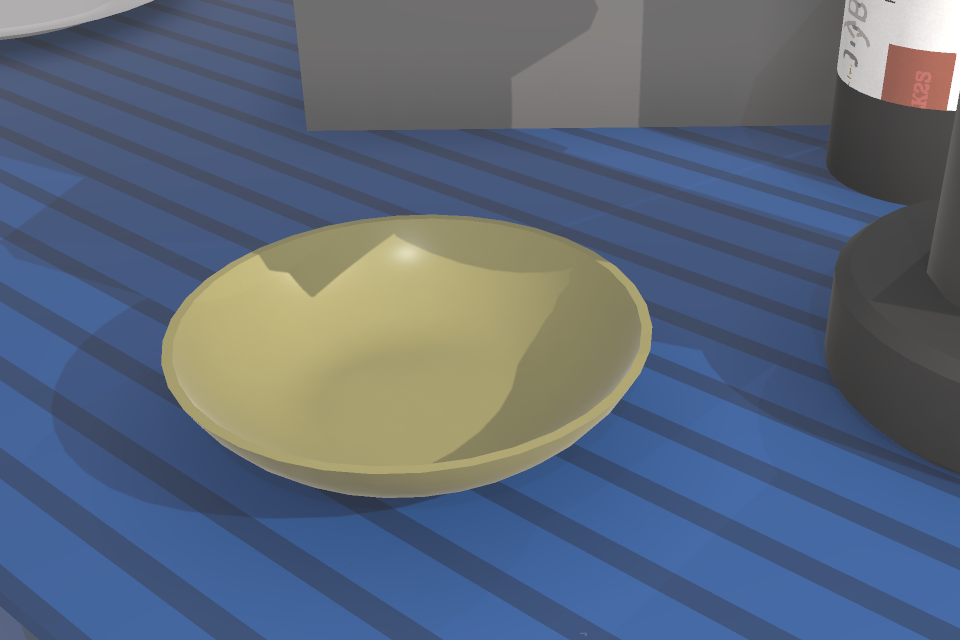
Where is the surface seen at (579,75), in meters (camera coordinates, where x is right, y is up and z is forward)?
(0.044, 0.107, 0.545)

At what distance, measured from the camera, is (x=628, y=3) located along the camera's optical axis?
20.76 inches

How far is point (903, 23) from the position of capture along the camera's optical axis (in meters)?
0.452

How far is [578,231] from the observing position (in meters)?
0.471

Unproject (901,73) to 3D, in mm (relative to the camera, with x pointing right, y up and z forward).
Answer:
(156, 91, 460)

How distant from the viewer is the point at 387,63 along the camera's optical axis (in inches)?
21.45

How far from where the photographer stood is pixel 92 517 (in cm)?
33.5

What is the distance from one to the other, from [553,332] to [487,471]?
9.2 centimetres

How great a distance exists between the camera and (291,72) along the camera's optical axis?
24.77 inches

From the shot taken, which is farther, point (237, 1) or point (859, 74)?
point (237, 1)

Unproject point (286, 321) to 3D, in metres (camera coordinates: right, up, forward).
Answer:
(-0.061, 0.000, 0.393)

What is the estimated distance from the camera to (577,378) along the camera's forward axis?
0.366 metres

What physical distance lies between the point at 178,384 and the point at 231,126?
0.263 meters

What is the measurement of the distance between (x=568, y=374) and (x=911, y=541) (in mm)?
107

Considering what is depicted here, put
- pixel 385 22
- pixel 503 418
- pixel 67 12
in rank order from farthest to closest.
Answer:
pixel 67 12
pixel 385 22
pixel 503 418

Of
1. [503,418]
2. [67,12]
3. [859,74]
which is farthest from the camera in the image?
[67,12]

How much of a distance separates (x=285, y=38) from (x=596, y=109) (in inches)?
8.20

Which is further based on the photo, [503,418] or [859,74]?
[859,74]

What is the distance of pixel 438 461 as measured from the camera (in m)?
0.345

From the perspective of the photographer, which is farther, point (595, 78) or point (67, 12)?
point (67, 12)

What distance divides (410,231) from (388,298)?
0.024 metres

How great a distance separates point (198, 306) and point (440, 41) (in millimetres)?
216

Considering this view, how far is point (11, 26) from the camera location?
69.3 cm
